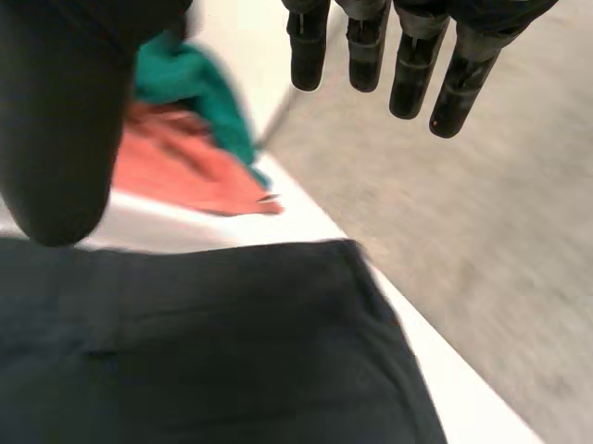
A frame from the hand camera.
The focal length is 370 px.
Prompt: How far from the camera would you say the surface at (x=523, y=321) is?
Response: approx. 20.8 in

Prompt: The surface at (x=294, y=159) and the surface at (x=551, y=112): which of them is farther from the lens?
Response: the surface at (x=294, y=159)

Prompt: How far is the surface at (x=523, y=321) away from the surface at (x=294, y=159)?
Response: approx. 23.6 in

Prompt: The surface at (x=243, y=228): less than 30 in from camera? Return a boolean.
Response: true

